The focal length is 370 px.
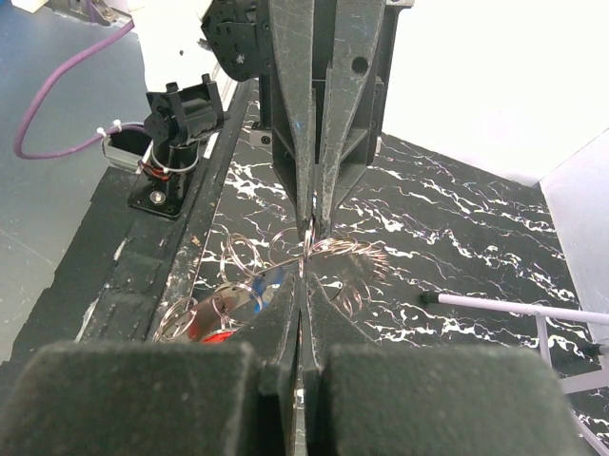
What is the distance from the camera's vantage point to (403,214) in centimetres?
66.8

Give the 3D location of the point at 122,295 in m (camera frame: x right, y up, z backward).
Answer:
(-0.216, -0.076, -0.439)

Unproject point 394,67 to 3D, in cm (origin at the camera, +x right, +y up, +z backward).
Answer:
(17.0, 31.1, -70.4)

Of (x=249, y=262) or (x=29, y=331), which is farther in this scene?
(x=249, y=262)

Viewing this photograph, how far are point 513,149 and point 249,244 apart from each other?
657mm

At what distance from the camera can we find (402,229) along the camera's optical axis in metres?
0.649

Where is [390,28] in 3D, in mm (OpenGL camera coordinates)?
(44, 104, -190)

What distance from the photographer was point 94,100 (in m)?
0.568

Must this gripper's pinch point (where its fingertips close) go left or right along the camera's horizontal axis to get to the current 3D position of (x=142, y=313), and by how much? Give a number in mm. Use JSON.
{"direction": "left", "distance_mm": 190}

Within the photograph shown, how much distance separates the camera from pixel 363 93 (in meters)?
0.186

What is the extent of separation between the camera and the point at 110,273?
0.446m

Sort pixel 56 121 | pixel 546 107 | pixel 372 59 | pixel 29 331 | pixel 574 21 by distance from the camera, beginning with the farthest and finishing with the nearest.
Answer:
pixel 546 107, pixel 574 21, pixel 56 121, pixel 29 331, pixel 372 59

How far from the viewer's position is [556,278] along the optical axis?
723mm

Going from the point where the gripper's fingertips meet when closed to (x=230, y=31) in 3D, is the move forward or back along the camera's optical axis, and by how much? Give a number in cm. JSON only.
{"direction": "forward", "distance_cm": 14.1}

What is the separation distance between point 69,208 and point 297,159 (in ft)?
1.389

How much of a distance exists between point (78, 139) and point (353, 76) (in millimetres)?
499

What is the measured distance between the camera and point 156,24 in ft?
1.281

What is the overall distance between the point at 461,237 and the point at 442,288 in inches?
5.10

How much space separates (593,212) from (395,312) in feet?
1.685

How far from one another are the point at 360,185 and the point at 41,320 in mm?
502

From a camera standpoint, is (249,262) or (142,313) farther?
(249,262)

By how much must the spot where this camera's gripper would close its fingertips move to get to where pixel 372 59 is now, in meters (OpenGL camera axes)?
(0.032, 0.098, -0.020)

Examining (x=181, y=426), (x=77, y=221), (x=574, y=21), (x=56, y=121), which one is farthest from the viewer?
(x=574, y=21)

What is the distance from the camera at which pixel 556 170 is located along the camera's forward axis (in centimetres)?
86.1

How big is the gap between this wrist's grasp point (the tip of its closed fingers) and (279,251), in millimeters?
394

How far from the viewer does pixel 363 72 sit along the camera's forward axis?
0.556 feet

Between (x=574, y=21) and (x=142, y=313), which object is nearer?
(x=142, y=313)
